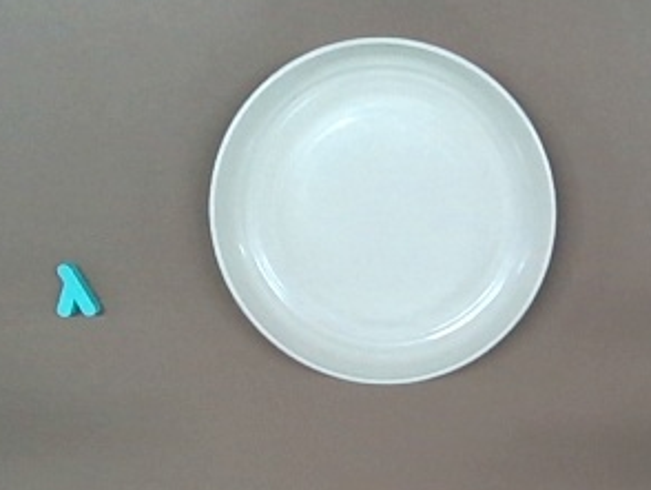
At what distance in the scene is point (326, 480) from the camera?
0.555 metres

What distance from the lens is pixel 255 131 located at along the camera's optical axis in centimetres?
50.6

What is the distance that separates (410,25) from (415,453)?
0.859 ft

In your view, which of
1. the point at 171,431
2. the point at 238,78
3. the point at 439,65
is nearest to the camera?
the point at 439,65

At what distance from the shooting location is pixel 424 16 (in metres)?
0.500

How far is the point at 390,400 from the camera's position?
540 mm

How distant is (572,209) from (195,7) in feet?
0.801

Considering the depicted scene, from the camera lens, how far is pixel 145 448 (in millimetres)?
567

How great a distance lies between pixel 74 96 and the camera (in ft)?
1.747

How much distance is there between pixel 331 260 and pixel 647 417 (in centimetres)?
22.5

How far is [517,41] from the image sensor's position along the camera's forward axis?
1.624 feet

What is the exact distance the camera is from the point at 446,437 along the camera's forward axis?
0.540 m

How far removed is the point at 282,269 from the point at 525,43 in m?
0.194

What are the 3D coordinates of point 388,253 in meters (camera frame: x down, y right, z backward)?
(0.006, 0.039, -0.521)

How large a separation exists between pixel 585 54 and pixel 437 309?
0.564ft

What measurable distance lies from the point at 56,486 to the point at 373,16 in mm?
361

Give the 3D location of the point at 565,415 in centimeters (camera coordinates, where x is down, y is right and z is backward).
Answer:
(10.9, 15.4, -52.7)

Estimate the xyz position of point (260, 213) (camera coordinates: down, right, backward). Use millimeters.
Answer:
(-17, -37, -521)

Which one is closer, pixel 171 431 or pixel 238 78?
pixel 238 78

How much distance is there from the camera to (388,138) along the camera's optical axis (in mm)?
508

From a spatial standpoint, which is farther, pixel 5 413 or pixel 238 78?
pixel 5 413

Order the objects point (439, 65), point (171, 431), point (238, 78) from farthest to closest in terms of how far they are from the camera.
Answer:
point (171, 431) > point (238, 78) > point (439, 65)

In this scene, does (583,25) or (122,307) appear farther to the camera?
(122,307)
